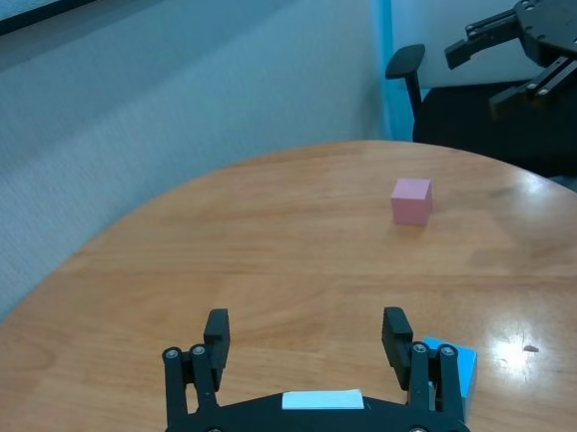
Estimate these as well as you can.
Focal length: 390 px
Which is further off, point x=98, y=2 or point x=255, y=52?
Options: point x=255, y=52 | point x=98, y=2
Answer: point x=255, y=52
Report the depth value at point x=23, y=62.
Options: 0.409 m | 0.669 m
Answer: 0.409 m
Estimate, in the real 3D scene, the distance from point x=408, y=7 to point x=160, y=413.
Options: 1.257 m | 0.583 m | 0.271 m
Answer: 1.257 m
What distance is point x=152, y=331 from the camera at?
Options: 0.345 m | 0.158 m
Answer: 0.345 m
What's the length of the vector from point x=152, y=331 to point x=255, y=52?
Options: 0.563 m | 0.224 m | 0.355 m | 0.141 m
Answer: 0.563 m
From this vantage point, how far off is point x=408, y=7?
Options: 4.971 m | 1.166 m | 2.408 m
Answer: 1.166 m
